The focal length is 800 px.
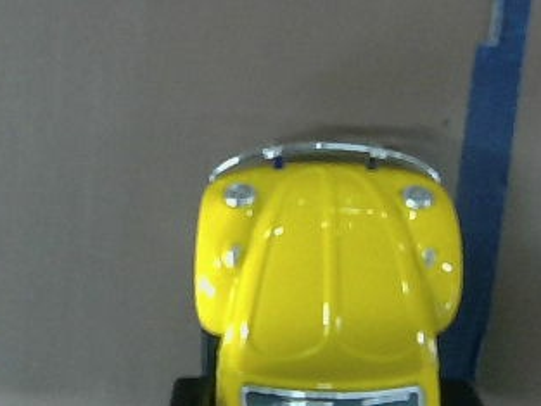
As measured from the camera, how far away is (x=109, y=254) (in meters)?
0.167

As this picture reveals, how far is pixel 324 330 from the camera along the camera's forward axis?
0.135 meters

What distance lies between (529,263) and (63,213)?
9.7 centimetres

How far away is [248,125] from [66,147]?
37 mm

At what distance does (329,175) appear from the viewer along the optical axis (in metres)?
0.143

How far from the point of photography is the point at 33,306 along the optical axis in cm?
16.9

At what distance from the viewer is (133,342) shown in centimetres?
17.1

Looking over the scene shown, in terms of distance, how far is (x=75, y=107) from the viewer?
0.161 metres

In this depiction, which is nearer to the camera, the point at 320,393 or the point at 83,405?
the point at 320,393

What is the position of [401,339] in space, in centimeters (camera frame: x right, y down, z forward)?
(2.2, 2.3, 13.6)

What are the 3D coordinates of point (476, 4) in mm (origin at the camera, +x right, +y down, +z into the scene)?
(41, -40, 159)

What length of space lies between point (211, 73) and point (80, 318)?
0.191 feet

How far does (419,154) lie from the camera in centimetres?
16.4

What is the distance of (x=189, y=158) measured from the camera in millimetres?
164

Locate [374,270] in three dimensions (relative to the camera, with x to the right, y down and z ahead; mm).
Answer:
(18, 11, 138)

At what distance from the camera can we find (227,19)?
15.8 centimetres

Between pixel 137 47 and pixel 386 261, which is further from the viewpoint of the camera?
pixel 137 47

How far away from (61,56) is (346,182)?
6.4 centimetres

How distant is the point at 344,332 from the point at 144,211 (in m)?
0.053
